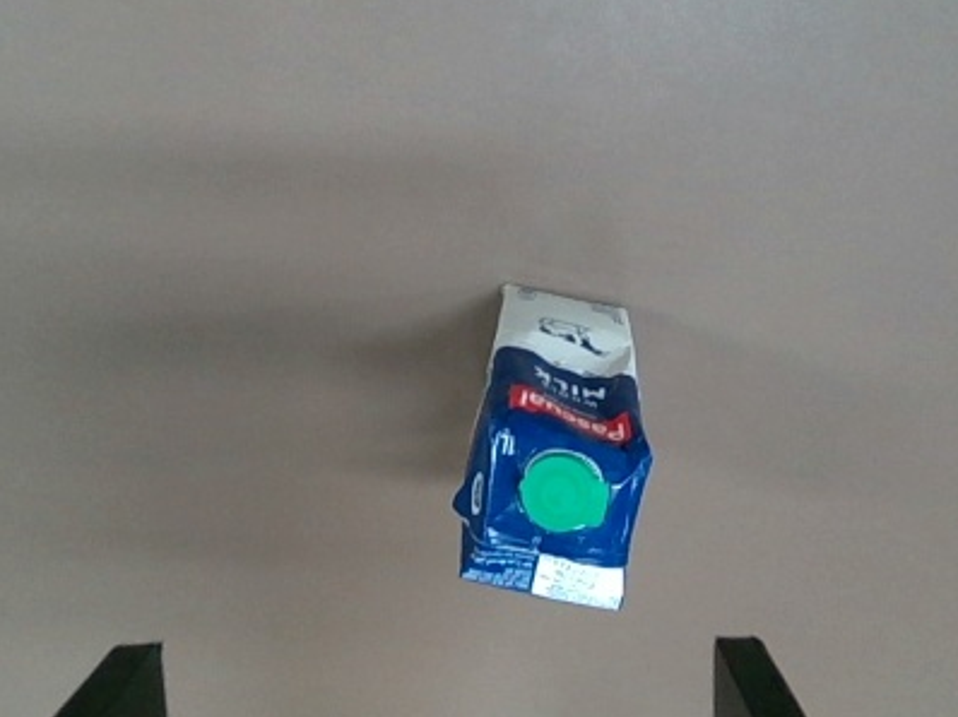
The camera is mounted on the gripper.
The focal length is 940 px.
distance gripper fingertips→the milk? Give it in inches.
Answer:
About 8.8 inches.
